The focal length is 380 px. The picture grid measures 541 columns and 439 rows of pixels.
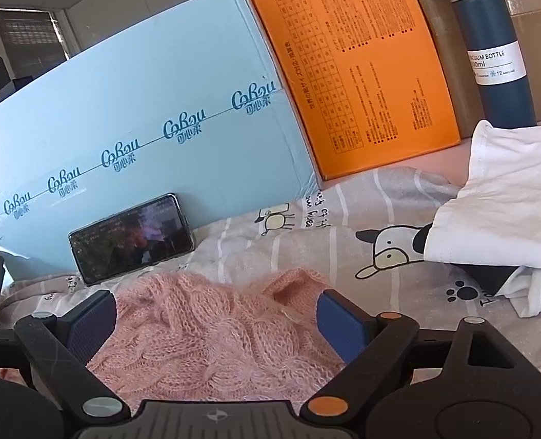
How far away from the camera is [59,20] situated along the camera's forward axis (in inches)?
147.63

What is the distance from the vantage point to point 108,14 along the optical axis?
3.770 metres

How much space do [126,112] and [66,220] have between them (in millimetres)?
171

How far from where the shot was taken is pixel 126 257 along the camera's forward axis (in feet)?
1.526

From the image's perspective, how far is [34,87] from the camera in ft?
1.331

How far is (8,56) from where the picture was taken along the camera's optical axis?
2.839 m

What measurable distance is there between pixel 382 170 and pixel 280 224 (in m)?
0.127

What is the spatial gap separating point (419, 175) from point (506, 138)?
4.10 inches

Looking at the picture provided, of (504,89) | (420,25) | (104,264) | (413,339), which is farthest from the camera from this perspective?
(104,264)

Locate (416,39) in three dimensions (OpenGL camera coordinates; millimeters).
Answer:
(191, 220, -418)

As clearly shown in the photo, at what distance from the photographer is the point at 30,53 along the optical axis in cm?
318.8

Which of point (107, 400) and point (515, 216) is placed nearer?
point (107, 400)

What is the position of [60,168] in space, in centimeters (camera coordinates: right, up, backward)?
(-27.2, 6.6, -44.4)

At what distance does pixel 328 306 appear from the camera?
122 mm

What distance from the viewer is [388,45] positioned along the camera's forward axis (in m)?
0.432

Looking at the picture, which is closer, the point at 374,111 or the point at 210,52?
the point at 210,52

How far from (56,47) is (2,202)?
4323mm
